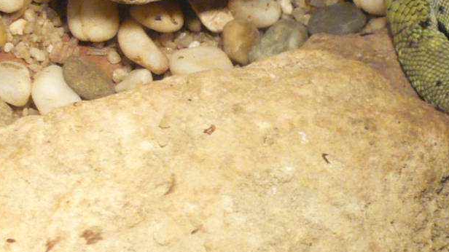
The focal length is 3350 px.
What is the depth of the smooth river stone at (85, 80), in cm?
95.7
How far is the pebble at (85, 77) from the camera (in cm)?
95.7
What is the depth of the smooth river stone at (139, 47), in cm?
96.3
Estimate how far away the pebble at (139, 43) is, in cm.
96.3
